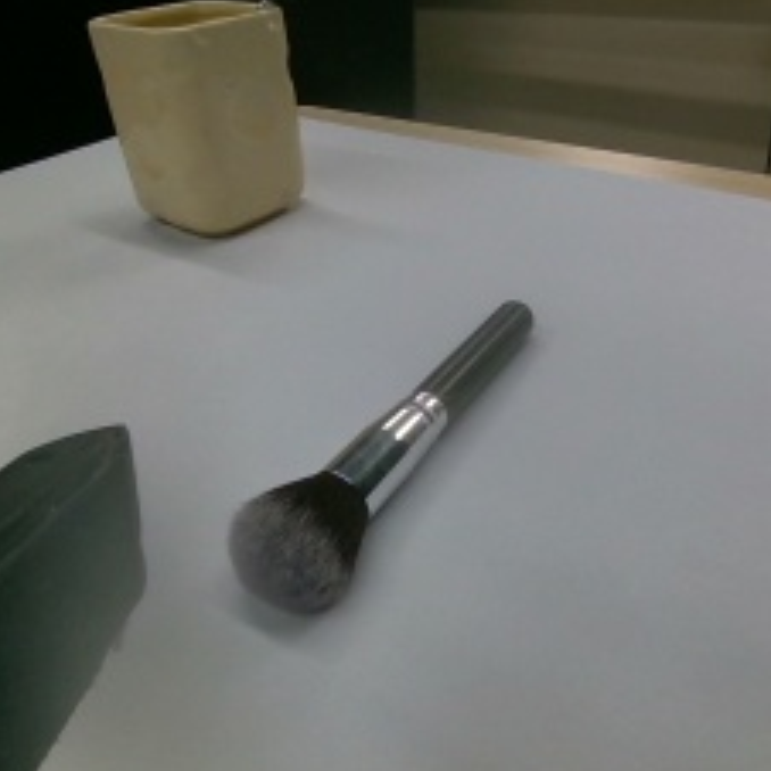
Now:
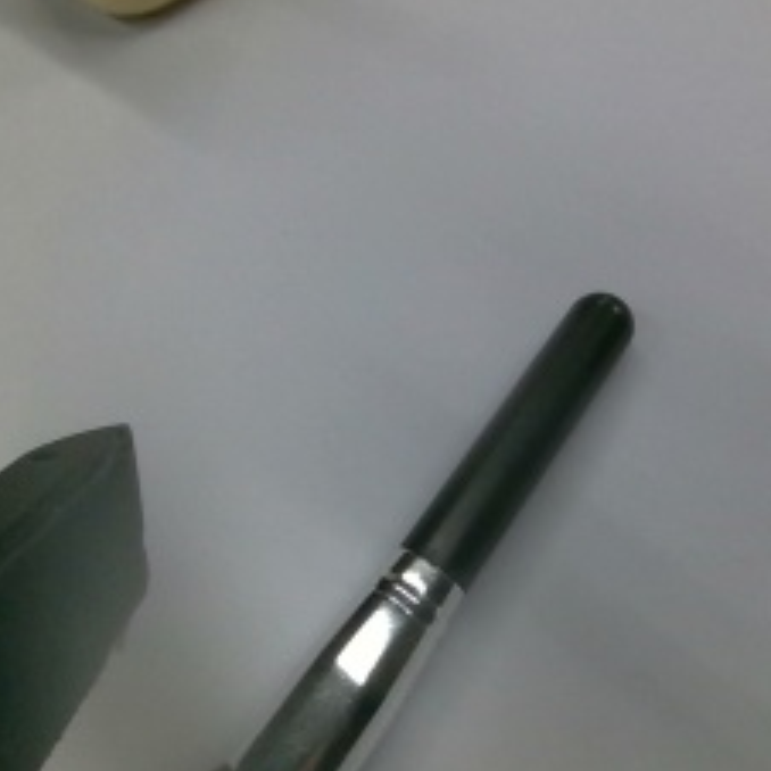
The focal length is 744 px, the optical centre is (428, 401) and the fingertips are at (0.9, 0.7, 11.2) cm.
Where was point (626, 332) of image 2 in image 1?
[529, 317]
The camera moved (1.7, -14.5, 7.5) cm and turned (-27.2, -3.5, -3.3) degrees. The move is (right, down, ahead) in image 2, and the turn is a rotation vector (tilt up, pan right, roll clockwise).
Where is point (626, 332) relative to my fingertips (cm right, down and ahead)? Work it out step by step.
Same point in image 1: (529, 317)
Lens distortion: small
Without the rotation = (529, 317) rotated by (27.2, 3.5, 3.3) degrees = (618, -88)
Disparity in y = -88 − 332 = -420 px
Pixels from centre = -88 − 401 = -489 px
Depth = (focal length × move down − pixels from centre × move ahead) ÷ disparity = (744 × (-14.5) − (-489) × 7.5) ÷ (-420) = (-10788 − (-3667.5)) ÷ (-420) = -7120.5 ÷ (-420) = 17.0 cm
Right of the camera = (x − centre x) × depth ÷ focal length = (626 − 428) × 17.0 ÷ 744 = 4.5 cm
Down from the camera = (y − centre y) × depth ÷ focal length = (332 − 401) × 17.0 ÷ 744 = -1.6 cm
Offset = (right, down, depth) − fingertips = (4.5, -1.6, 17.0) − (0.9, 0.7, 11.2) = (3.6, -2.3, 5.8) cm
Would the fingertips close on that exact spot? no
